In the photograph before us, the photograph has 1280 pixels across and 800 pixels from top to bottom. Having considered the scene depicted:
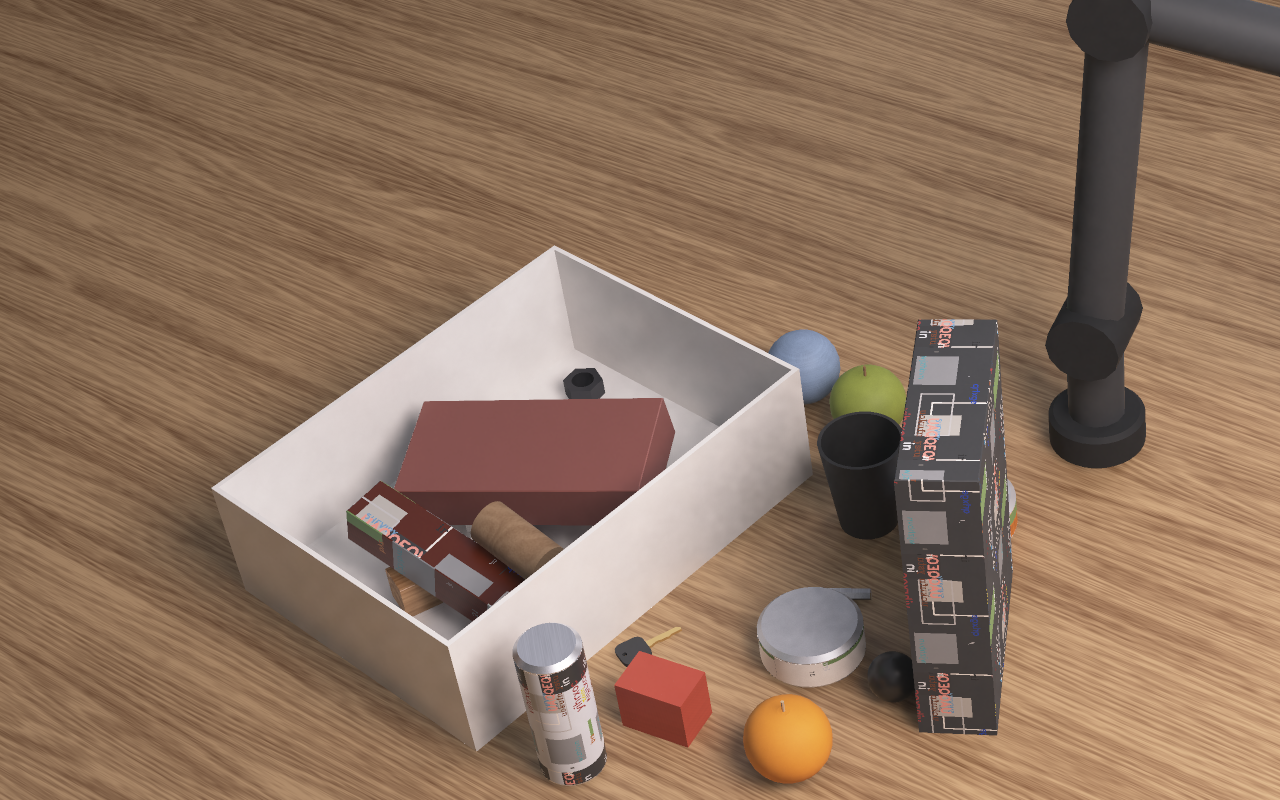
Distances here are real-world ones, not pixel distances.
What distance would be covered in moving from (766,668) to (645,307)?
377 mm

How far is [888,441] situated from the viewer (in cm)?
209.8

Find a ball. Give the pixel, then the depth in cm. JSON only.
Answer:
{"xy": [810, 361], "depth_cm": 220.7}

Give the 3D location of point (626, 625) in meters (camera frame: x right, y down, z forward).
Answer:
(-0.011, 0.185, 2.069)

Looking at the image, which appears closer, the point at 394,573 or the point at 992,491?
the point at 992,491

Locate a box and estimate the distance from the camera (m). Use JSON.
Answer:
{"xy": [955, 525], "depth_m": 1.788}

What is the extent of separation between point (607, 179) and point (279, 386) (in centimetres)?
41.6

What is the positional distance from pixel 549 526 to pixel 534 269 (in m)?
0.25

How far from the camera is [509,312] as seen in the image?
2269 mm

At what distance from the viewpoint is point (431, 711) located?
201.2 centimetres

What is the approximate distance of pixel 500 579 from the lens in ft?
6.72

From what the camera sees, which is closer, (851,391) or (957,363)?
(957,363)

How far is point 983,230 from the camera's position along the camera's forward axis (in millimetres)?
2409

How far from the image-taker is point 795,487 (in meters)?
2.17

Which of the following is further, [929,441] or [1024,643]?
[1024,643]

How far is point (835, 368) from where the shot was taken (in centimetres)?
222.2

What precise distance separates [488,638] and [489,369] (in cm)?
39.7

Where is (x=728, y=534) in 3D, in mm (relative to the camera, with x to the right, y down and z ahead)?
(75, 114, 2124)

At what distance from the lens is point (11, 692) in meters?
2.11
